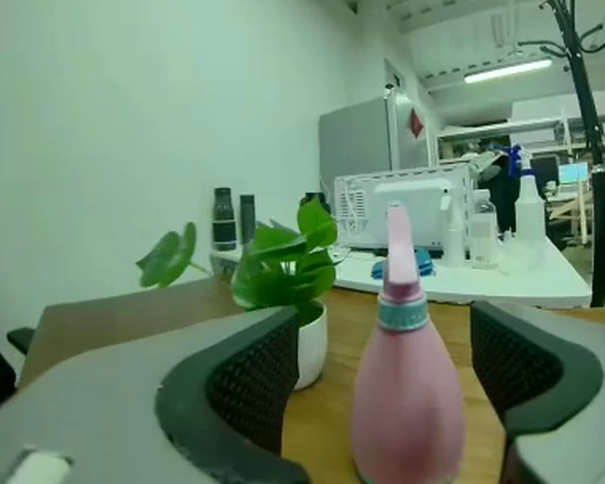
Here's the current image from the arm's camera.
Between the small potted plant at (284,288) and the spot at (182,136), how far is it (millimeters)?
900
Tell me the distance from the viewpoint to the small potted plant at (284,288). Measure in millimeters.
271
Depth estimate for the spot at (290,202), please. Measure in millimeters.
1319
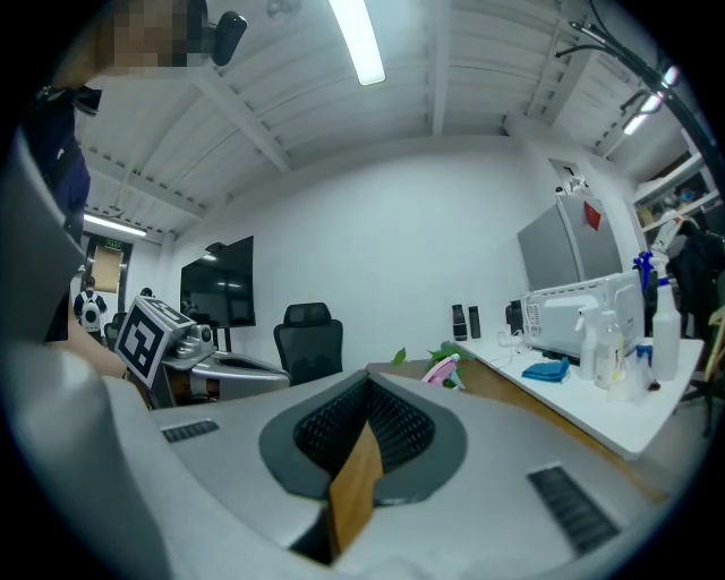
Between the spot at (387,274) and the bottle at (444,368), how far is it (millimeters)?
1049
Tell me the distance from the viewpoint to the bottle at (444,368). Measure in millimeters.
266
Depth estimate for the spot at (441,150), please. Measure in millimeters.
1301
